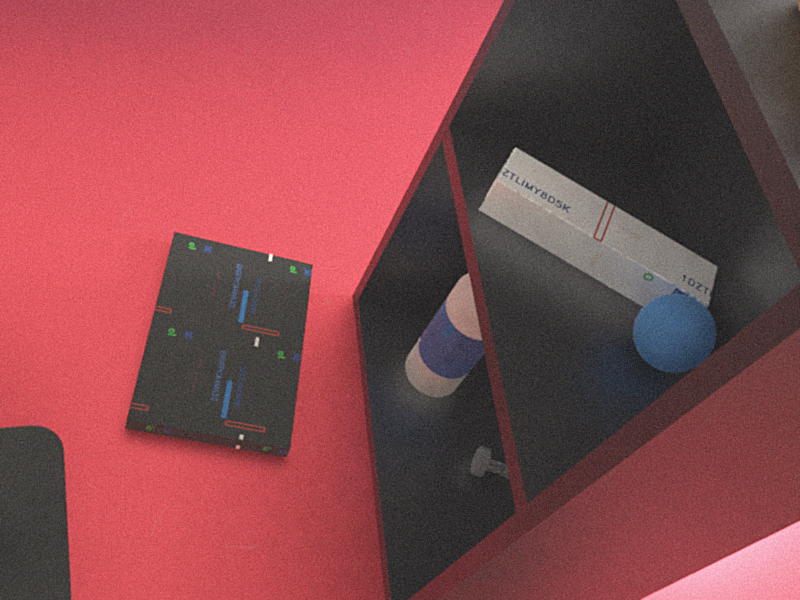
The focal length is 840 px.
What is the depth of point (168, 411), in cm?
75.6
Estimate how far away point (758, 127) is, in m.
0.36
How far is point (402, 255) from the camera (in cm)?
84.1
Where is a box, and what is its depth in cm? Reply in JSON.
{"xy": [224, 347], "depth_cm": 81.0}
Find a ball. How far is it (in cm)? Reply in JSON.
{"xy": [674, 333], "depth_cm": 58.2}
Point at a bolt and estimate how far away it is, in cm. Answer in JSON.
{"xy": [486, 463], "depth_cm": 80.9}
